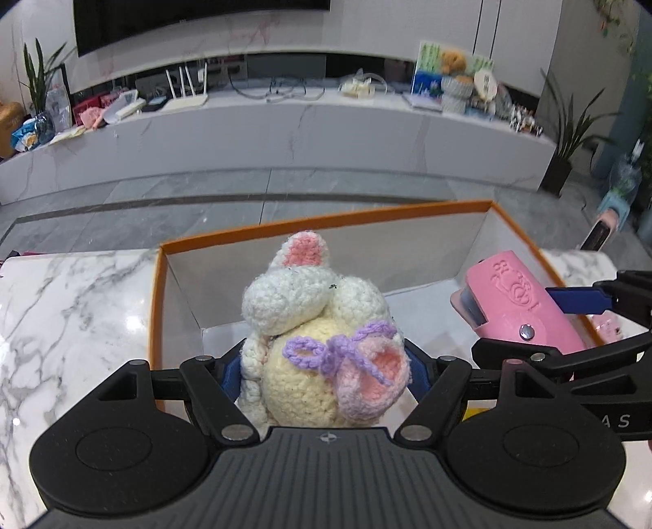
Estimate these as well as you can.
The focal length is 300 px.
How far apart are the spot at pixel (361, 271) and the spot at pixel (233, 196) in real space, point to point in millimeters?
Close to 981 millimetres.
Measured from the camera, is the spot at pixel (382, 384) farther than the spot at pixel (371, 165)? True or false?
False.
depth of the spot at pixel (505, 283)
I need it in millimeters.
157 millimetres from the camera.
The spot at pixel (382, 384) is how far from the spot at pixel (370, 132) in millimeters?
Estimated: 1226 millimetres.
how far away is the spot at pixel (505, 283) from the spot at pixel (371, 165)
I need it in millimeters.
Just about 1206 millimetres.
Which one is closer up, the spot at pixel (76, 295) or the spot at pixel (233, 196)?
the spot at pixel (76, 295)
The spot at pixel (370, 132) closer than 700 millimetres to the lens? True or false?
False.
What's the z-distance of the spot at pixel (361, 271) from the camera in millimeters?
Estimated at 275 millimetres.
